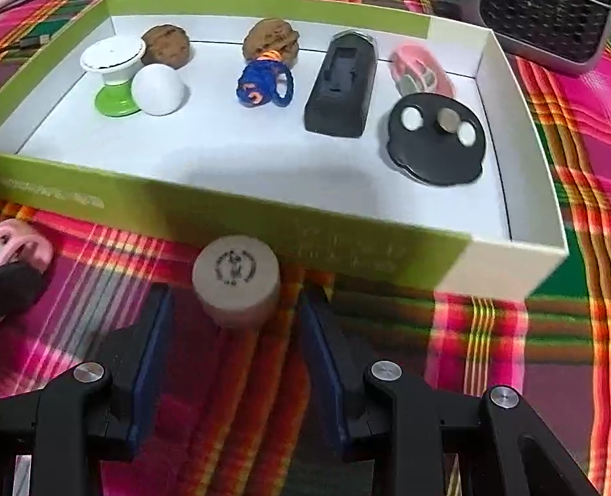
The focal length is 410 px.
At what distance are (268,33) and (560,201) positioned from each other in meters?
0.166

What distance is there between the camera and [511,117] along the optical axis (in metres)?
0.161

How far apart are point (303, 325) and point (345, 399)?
0.037 m

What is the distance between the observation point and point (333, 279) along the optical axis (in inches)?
5.43

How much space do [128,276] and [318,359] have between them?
0.262ft

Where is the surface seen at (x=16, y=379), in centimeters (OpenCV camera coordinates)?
(-9.7, 5.1, 11.0)

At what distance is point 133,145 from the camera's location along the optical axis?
169mm

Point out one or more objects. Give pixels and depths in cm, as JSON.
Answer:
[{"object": "round grey cap", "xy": [236, 289], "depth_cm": 11.7}, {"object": "white ball", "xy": [160, 88], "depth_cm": 16.8}, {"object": "walnut", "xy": [167, 46], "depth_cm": 18.6}, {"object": "clip", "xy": [16, 249], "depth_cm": 11.8}, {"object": "box", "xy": [170, 206], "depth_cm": 12.3}, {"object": "black case", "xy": [344, 92], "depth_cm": 16.6}]

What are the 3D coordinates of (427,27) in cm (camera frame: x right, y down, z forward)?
(7.1, -11.6, 19.0)

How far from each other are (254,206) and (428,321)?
0.070m

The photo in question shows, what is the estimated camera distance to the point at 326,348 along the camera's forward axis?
9.4 cm

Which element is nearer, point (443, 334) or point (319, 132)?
point (443, 334)

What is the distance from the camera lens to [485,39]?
0.188 m

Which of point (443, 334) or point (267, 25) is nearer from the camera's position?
point (443, 334)

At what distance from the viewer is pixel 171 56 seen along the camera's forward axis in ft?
0.620

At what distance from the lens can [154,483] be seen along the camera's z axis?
0.100 metres

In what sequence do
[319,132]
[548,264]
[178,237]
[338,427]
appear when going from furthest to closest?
[319,132] → [178,237] → [548,264] → [338,427]

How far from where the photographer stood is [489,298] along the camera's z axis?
0.137m
